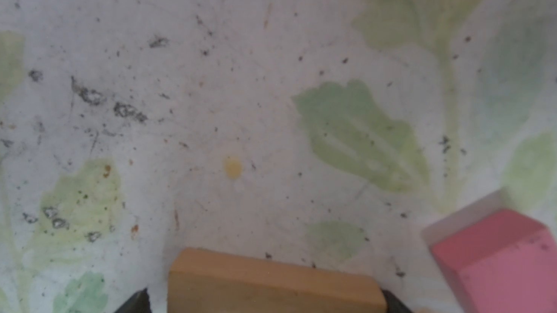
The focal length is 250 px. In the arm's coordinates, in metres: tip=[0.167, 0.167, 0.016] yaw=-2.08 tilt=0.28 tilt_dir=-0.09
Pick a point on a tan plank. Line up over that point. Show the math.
Tan plank: at (274, 309)
Going straight down, the gripper lands at: (259, 305)
Gap right in the picture ≈ 0.006 m
Gap up in the picture ≈ 0.004 m
Picture right, in the arm's axes = (cos(yaw), sin(yaw)) = (cos(-2.08), sin(-2.08)) = (-0.487, -0.873)
Picture up, in the arm's axes = (-sin(yaw), cos(yaw)) = (0.873, -0.487)
Move = gap right × picture right + gap up × picture up = 0.006 × (-0.487, -0.873) + 0.004 × (0.873, -0.487) = (0.001, -0.007) m
Target = tip + move = (0.167, 0.167) + (0.001, -0.007) = (0.168, 0.160) m
Length of the move = √(0.001² + (-0.007)²) = 0.007 m
Lined up already (within 0.02 m)? 0.007 < 0.02, so yes
